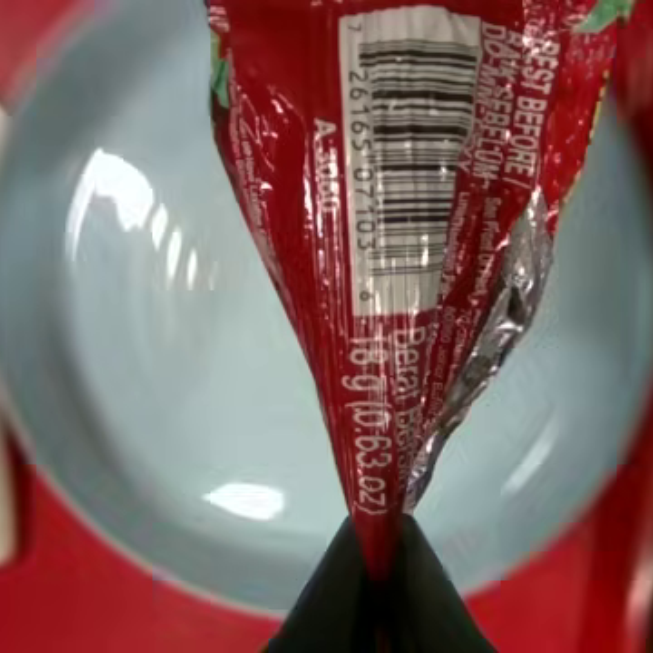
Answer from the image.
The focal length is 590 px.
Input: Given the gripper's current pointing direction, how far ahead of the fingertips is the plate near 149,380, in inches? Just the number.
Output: 3.3
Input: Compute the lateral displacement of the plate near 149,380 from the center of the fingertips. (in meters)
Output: left: 0.071
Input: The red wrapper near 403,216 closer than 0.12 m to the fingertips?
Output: Yes.
